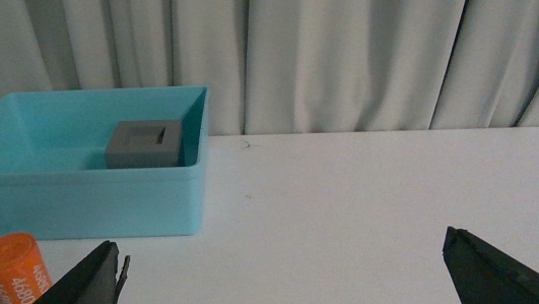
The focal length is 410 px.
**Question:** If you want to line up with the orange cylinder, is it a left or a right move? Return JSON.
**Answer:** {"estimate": "left"}

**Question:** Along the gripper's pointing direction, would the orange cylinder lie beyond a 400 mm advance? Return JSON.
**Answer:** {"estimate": false}

